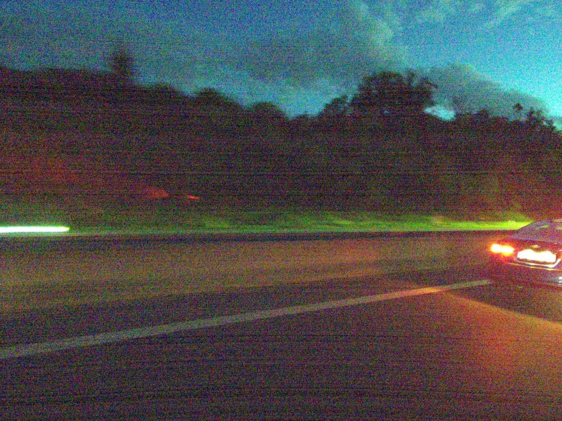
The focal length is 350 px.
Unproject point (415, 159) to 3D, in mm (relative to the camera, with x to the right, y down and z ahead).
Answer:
(21625, -7881, 54595)

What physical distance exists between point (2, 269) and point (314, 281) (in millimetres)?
5107

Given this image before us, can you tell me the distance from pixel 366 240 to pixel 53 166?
81.1 feet

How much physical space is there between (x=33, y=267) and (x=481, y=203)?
54.9 metres

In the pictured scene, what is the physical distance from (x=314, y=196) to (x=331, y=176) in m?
2.47

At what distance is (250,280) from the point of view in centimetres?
658

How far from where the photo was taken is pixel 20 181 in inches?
976

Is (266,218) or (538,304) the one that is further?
(266,218)

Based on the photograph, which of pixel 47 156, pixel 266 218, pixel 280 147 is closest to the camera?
pixel 47 156

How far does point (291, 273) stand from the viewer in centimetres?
704

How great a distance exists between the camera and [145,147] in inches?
1355

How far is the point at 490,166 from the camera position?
67592 mm

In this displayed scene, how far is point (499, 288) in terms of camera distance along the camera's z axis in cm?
376

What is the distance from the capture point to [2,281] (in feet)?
16.5

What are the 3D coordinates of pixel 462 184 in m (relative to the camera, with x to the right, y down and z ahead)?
(25.56, -3.55, 47.36)

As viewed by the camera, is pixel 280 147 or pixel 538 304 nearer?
pixel 538 304

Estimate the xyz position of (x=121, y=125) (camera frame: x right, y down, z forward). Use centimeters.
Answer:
(-1643, -845, 3681)

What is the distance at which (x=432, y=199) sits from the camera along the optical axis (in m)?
45.4

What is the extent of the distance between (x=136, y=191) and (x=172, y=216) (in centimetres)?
386

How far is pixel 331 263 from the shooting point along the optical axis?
298 inches

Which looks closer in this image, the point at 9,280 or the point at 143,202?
the point at 9,280

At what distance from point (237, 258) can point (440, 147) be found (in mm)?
74095

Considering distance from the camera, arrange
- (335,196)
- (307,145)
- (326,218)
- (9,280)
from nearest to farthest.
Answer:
(9,280), (326,218), (335,196), (307,145)
